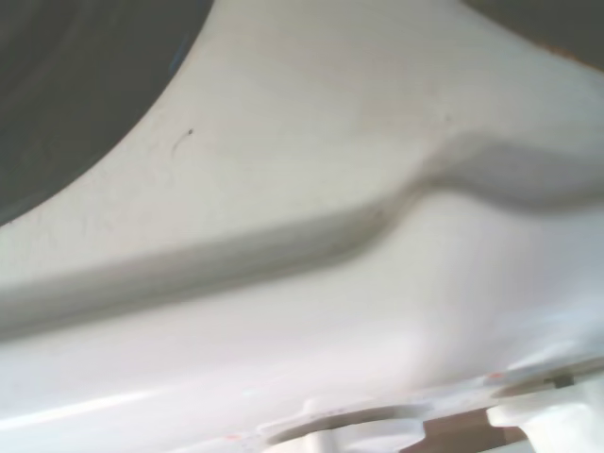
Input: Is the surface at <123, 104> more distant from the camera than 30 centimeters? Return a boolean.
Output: False
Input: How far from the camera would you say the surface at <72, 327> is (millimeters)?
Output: Its depth is about 115 millimeters.
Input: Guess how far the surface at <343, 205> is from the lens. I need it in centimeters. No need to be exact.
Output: That's 12 centimeters.
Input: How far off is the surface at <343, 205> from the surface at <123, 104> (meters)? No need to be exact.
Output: Just about 0.05 meters.
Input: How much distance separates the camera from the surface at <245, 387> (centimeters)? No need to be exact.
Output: About 12 centimeters from the camera.
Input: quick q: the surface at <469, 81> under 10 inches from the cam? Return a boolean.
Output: True
